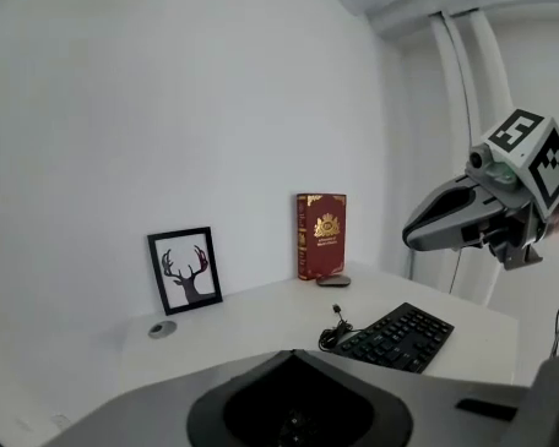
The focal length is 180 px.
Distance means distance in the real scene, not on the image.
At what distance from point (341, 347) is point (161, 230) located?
1.503 feet

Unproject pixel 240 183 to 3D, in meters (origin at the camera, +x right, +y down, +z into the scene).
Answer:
(-0.103, -0.110, 0.497)

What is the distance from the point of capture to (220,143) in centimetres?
45.9

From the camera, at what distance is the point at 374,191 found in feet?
2.516

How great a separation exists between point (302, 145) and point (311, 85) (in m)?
0.228

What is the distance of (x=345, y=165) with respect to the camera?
2.194 ft

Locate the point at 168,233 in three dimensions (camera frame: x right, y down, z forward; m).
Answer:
(-0.266, 0.017, 0.410)

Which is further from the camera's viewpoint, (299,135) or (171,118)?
(299,135)

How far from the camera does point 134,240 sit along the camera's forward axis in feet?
1.238

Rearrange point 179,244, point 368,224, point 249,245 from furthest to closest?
point 368,224 > point 249,245 > point 179,244

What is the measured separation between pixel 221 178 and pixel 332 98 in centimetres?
50.1

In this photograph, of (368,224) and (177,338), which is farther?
(368,224)

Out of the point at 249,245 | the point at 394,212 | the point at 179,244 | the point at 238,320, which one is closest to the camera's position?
the point at 238,320

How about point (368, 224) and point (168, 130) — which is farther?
point (368, 224)

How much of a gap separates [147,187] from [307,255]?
468mm

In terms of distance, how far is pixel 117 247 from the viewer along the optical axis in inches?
14.05

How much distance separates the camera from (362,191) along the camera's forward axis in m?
0.726

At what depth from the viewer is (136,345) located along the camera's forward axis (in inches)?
10.82

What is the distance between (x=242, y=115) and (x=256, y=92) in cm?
9.0

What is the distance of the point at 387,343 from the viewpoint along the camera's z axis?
23.8 centimetres

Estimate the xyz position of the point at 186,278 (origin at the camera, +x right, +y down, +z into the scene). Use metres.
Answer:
(-0.235, 0.133, 0.425)

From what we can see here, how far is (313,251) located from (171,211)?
1.368 ft

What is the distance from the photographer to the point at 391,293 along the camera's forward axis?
1.454 ft
